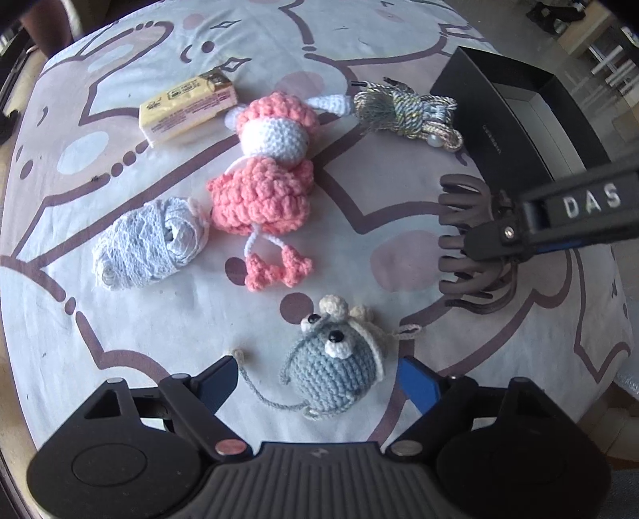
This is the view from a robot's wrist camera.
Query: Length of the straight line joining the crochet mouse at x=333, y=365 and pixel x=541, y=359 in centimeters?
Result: It's about 21.0 cm.
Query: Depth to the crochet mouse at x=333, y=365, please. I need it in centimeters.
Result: Maybe 14.0 cm.
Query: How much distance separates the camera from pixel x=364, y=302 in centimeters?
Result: I'd say 19.5 cm.
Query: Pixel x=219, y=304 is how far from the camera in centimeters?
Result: Its depth is about 18.4 cm.
